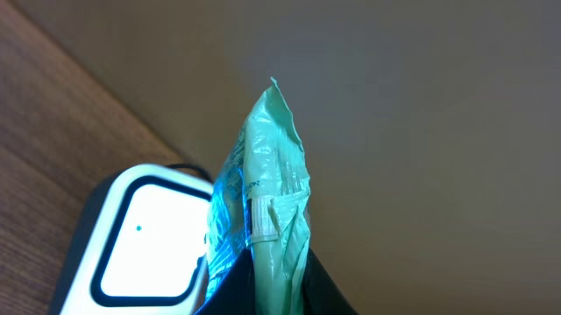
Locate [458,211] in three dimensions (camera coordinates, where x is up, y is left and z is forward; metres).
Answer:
(-0.049, -0.163, 0.254)

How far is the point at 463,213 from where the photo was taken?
0.830 ft

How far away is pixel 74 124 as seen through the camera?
9.69 inches

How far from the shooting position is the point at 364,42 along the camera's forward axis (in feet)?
0.571

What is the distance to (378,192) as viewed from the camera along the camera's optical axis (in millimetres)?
267

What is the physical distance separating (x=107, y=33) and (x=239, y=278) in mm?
240

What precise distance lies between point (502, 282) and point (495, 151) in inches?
7.74

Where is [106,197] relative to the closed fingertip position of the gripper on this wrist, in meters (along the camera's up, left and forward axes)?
(0.010, 0.106, 0.079)

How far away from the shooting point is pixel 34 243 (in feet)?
0.672

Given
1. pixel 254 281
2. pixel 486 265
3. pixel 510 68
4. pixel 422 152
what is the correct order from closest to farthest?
1. pixel 254 281
2. pixel 510 68
3. pixel 422 152
4. pixel 486 265

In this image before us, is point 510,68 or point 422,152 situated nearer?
point 510,68

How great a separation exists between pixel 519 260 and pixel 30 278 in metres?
0.414

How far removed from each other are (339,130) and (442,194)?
4.28 inches

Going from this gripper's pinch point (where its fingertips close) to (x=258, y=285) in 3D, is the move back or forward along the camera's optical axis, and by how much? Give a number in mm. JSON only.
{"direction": "back", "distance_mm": 19}

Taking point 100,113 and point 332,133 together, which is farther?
point 100,113

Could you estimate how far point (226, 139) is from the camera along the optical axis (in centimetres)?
27.9

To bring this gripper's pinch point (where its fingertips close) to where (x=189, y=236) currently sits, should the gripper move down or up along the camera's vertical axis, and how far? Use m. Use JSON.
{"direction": "down", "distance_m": 0.025}

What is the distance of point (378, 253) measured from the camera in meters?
0.341

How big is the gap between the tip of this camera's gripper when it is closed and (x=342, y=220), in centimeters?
23.6

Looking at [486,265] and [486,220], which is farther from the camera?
[486,265]

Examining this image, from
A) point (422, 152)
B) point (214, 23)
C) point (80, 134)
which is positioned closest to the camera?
point (214, 23)

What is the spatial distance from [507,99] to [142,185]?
0.235 metres

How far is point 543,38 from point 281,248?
0.170 meters

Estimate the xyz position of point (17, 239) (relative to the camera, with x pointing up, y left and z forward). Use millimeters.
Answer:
(-58, 183, 199)

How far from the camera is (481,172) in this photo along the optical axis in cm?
21.6

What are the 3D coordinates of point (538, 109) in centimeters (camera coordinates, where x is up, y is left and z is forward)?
(2.8, -15.5, 16.7)

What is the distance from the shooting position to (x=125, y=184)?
18.0 cm
